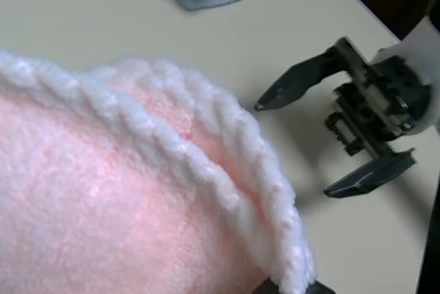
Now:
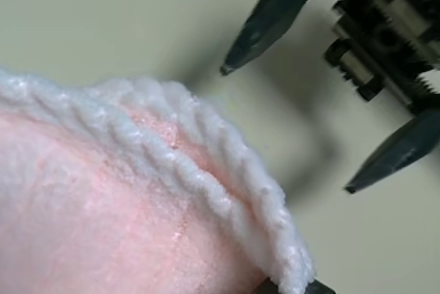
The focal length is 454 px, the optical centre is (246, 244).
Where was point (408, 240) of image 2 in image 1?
[375, 259]
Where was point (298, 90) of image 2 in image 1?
[307, 145]
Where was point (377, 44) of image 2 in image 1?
[363, 117]
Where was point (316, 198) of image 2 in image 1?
[311, 216]
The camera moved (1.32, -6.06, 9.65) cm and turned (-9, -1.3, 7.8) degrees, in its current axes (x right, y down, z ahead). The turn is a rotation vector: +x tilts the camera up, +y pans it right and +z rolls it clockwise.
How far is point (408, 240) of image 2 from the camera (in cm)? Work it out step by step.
Same point in image 1: (375, 259)
Lens distortion: small
Without the rotation = (375, 259) rotated by (9, 1.3, -7.8) degrees = (384, 169)
Shift in y = 169 - 240 = -71 px
Pixels from centre = 169 - 244 = -75 px
Depth = (focal length × move down - pixels from centre × move ahead) / shift = (454 × (-6.06) - (-75) × 9.65) / (-71) = (-2751.24 - (-723.75)) / (-71) = -2027.49 / (-71) = 28.6 cm
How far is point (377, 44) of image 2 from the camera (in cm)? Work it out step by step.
Same point in image 1: (363, 117)
Lens distortion: small
Without the rotation = (363, 117) rotated by (9, 1.3, -7.8) degrees = (357, 18)
Shift in y = 18 - 44 = -26 px
Pixels from centre = 18 - 244 = -226 px
Depth = (focal length × move down - pixels from centre × move ahead) / shift = (454 × (-6.06) - (-226) × 9.65) / (-26) = (-2751.24 - (-2180.9)) / (-26) = -570.34 / (-26) = 21.9 cm
